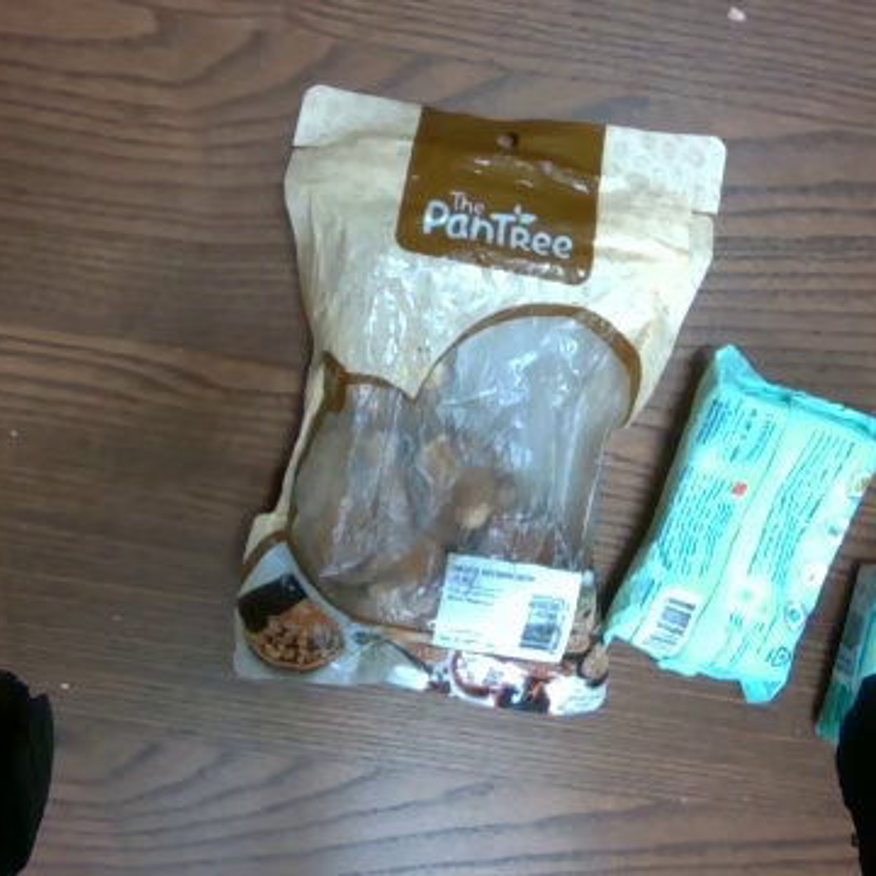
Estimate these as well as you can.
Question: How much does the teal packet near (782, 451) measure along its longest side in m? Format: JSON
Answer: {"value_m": 0.118}

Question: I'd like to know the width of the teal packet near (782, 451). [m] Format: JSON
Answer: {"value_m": 0.071}

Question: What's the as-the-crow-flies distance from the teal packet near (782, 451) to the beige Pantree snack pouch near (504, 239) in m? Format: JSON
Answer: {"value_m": 0.129}

